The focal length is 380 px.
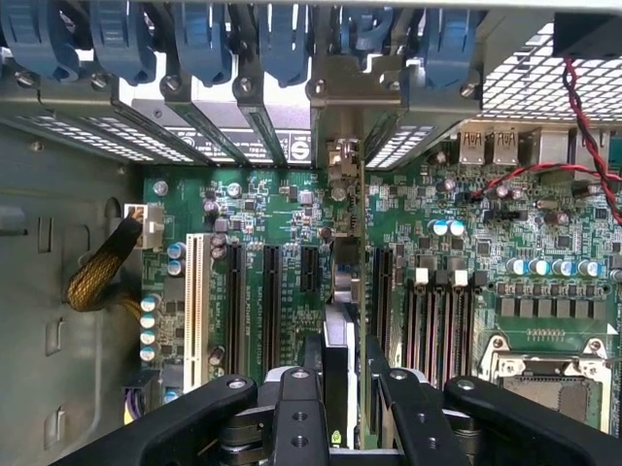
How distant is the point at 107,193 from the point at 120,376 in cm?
10.1

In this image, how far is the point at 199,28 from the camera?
0.288 ft

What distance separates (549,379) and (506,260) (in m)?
0.071

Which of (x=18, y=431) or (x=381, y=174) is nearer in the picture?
(x=18, y=431)

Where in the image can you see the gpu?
[343,320]

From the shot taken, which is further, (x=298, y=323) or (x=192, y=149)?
(x=298, y=323)

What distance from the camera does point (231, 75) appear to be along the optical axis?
100mm

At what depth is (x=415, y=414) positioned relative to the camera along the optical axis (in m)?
0.086

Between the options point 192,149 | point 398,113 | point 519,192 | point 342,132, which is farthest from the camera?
point 519,192

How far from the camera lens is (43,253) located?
149 mm

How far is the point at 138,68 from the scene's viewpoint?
0.316ft

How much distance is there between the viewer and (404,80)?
10.4 cm

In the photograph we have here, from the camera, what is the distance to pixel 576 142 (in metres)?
0.184

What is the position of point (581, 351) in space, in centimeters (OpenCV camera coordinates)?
(15.4, 6.5, 21.5)

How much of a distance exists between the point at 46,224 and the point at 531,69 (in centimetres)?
18.6

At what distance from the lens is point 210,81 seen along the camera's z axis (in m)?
0.099

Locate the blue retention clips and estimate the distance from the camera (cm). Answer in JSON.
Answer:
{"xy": [283, 39], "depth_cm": 9.0}

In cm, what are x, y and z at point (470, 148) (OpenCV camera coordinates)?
(8.4, -4.7, 19.8)

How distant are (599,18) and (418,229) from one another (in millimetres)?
147
